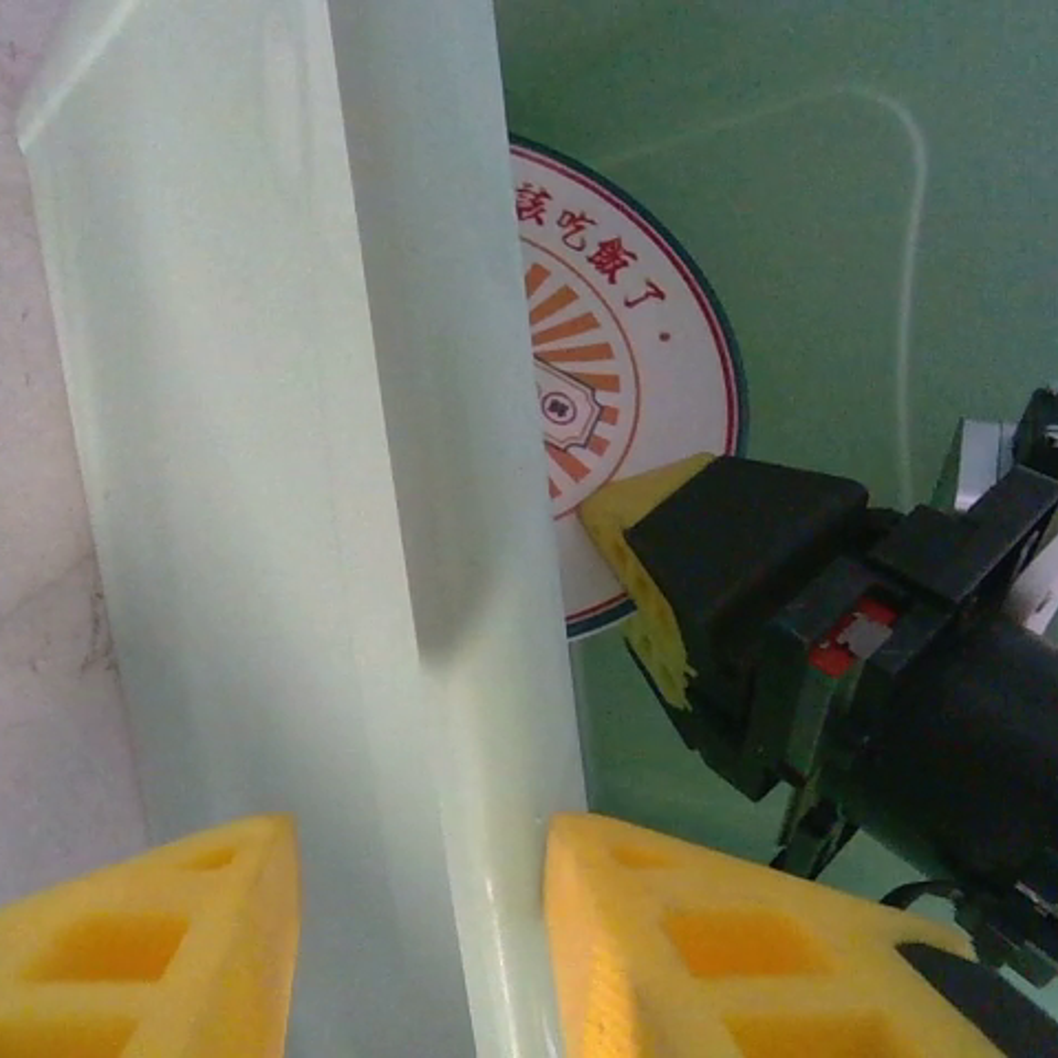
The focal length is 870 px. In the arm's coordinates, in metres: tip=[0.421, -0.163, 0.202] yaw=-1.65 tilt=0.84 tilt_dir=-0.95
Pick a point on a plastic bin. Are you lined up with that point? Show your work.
Plastic bin: pixel (276, 203)
Where the gripper would land if lowered straight down: (420, 859)
Gap right in the picture ≈ 0.006 m, ignoring height (the point only appears left of the landing spot because of the viewpoint)
Gap up in the picture ≈ 0.088 m
Picture right, in the arm's axes = (cos(yaw), sin(yaw)) = (cos(-1.65), sin(-1.65)) = (-0.079, -0.997)
Picture up, in the arm's axes = (-sin(yaw), cos(yaw)) = (0.997, -0.079)
Move = gap right × picture right + gap up × picture up = 0.006 × (-0.079, -0.997) + 0.088 × (0.997, -0.079) = (0.087, -0.013) m
New position = tip + move = (0.421, -0.163) + (0.087, -0.013) = (0.508, -0.176) m
Distance to move = √(0.087² + (-0.013)²) = 0.088 m
Lined up (within 0.02 m)? 0.088 ≥ 0.02, so no
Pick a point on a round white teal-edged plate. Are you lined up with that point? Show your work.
Round white teal-edged plate: pixel (638, 375)
Where the gripper would land if lowered straight down: (420, 859)
Gap right in the picture ≈ 0.166 m
Gap up in the picture ≈ 0.092 m
Picture right, in the arm's axes = (cos(yaw), sin(yaw)) = (cos(-1.65), sin(-1.65)) = (-0.079, -0.997)
Picture up, in the arm's axes = (-sin(yaw), cos(yaw)) = (0.997, -0.079)
Move = gap right × picture right + gap up × picture up = 0.166 × (-0.079, -0.997) + 0.092 × (0.997, -0.079) = (0.079, -0.173) m
New position = tip + move = (0.421, -0.163) + (0.079, -0.173) = (0.500, -0.336) m
Distance to move = √(0.079² + (-0.173)²) = 0.190 m
Lined up (within 0.02 m)? 0.190 ≥ 0.02, so no
